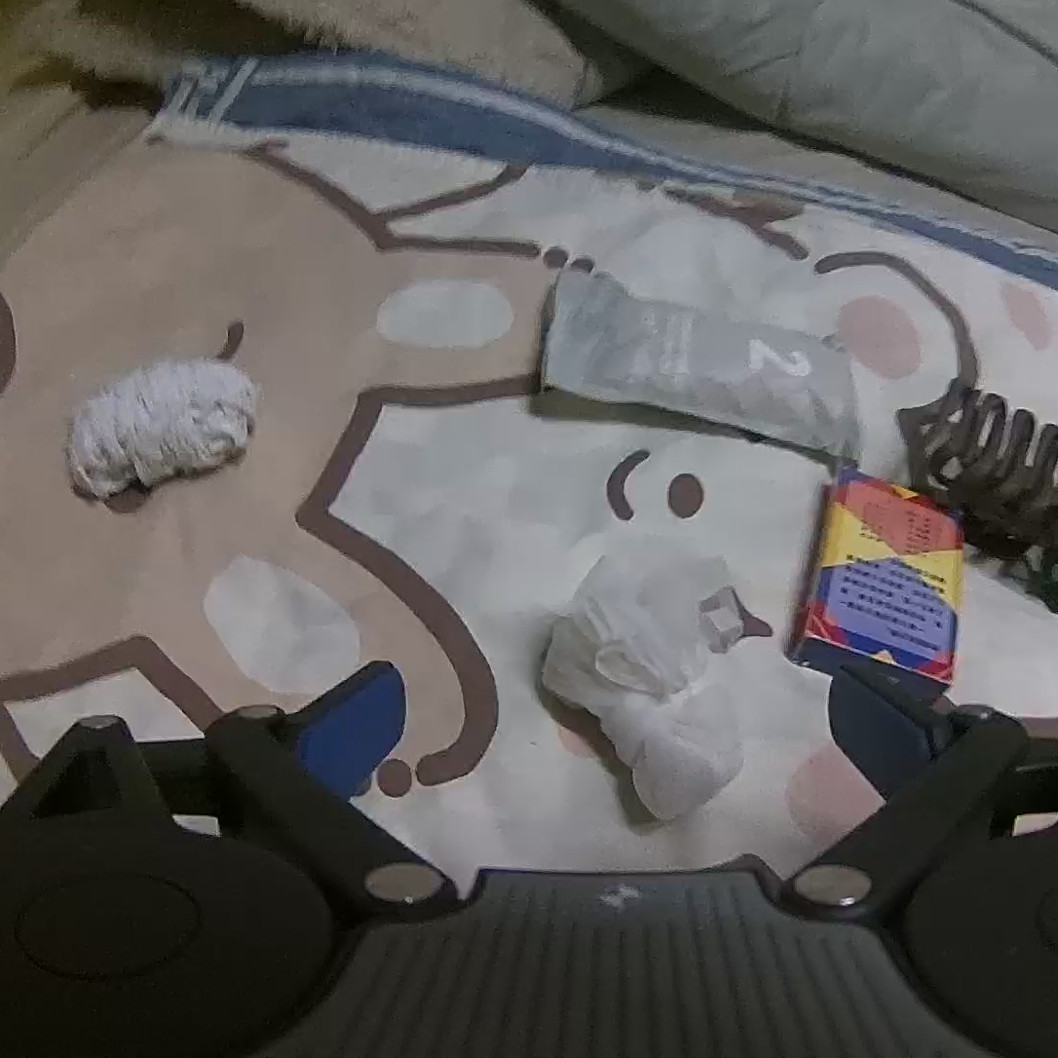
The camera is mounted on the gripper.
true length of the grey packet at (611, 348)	13.8 cm
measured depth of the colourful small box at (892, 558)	26.6 cm
